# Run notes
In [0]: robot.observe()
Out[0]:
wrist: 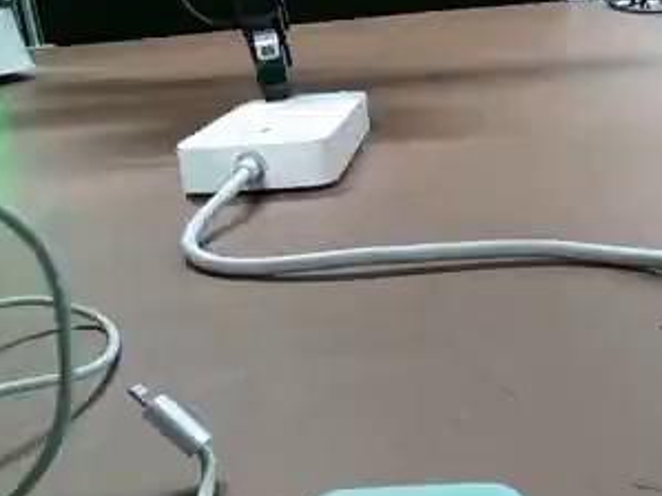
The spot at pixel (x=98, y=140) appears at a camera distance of 27.2 inches.
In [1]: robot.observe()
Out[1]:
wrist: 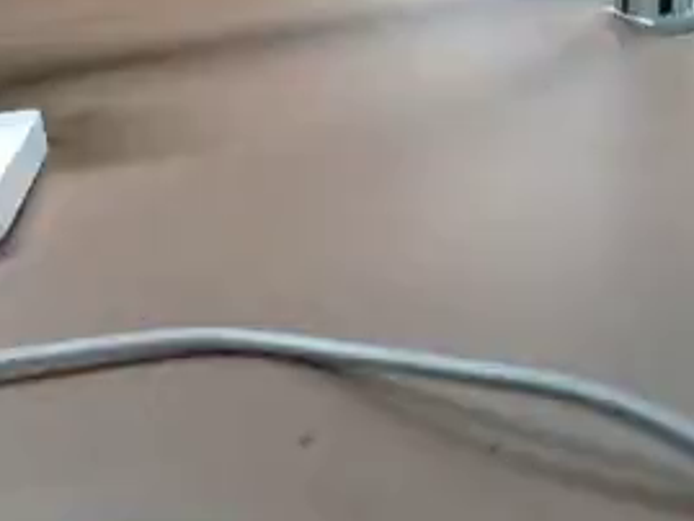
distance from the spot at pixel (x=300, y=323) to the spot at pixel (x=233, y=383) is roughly 1.8 inches
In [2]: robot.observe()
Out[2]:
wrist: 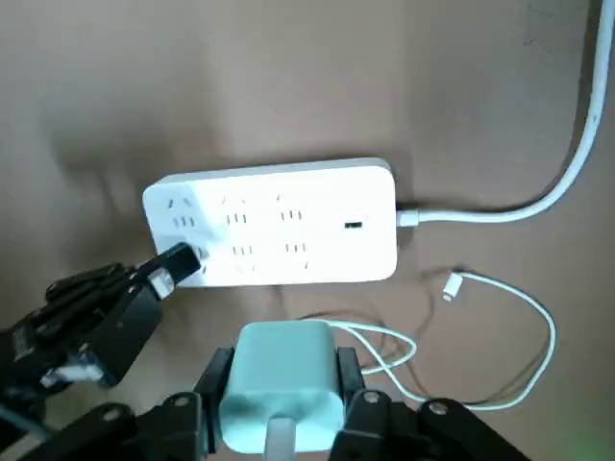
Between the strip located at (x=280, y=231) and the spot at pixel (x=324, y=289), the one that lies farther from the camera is the spot at pixel (x=324, y=289).
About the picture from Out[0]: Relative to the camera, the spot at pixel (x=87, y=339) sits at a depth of 12.1 inches.
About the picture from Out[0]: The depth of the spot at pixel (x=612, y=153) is 18.8 inches.
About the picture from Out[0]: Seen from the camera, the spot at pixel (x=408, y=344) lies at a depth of 10.7 inches.
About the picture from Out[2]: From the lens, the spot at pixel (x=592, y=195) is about 10.5 inches away.
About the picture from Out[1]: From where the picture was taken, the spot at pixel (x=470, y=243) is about 17.2 inches away.
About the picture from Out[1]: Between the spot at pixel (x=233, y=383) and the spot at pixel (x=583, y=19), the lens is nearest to the spot at pixel (x=233, y=383).
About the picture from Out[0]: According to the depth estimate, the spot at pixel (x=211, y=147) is 18.5 inches from the camera.
